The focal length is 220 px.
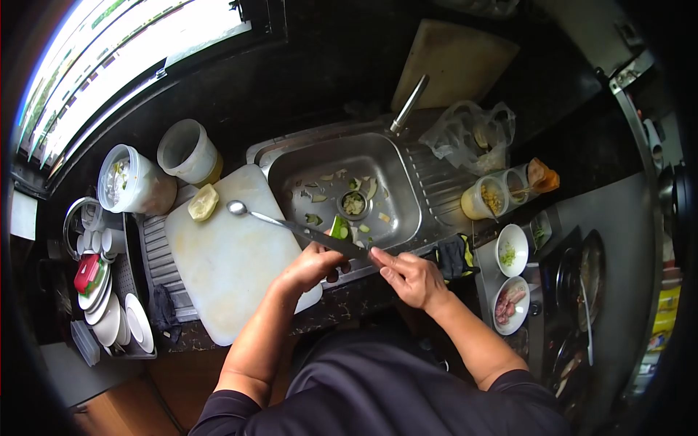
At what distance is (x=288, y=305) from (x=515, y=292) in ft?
2.111

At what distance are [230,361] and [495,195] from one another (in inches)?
31.33

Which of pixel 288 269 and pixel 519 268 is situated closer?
pixel 288 269

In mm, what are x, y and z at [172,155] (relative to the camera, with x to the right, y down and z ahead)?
(-486, -168, 447)

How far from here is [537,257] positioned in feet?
1.594

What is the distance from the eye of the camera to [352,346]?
0.365 meters

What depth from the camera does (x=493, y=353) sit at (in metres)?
0.288

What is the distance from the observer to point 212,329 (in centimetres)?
44.4

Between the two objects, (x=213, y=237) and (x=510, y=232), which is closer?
(x=213, y=237)

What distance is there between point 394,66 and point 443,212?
1.477 feet

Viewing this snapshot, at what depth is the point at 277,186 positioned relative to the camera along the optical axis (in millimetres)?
730

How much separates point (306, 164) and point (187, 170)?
42.3 cm

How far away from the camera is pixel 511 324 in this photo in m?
0.485

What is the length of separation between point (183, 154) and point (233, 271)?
1.177ft

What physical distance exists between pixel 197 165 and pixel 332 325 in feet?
1.698

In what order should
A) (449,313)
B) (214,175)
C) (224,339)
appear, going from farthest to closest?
(214,175) > (224,339) > (449,313)

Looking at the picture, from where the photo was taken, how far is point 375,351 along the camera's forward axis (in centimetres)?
33.1

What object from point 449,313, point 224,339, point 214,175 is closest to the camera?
point 449,313

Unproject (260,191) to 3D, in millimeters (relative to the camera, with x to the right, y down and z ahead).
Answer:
(-224, -65, 526)

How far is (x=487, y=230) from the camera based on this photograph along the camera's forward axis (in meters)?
0.620

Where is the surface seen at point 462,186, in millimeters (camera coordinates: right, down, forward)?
(362, -100, 651)

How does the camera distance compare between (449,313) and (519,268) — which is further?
(519,268)

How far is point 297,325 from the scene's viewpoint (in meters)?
0.513
